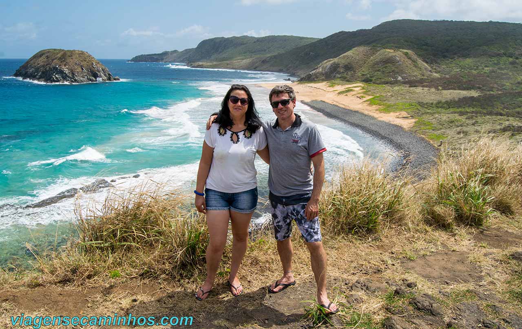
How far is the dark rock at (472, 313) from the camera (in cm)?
266.6
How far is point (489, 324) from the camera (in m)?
2.54
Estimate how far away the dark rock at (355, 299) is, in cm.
295.1
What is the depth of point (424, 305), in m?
2.79
